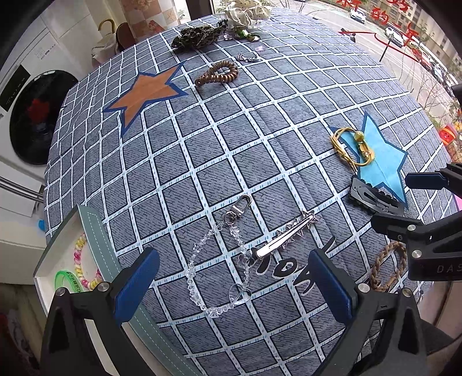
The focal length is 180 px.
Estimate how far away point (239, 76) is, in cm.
20.8
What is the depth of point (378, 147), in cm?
16.2
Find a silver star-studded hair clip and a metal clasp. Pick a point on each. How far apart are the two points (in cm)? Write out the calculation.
Silver star-studded hair clip: pixel (294, 229), depth ~ 14.6 cm
Metal clasp: pixel (231, 216), depth ~ 15.9 cm
Difference across the image ~ 5.5 cm
Depth difference = 15.9 - 14.6 = 1.3 cm
Straight-line distance = sqrt(difference across the image**2 + depth difference**2) = sqrt(5.5**2 + 1.3**2) = 5.7 cm
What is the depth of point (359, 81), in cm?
19.5
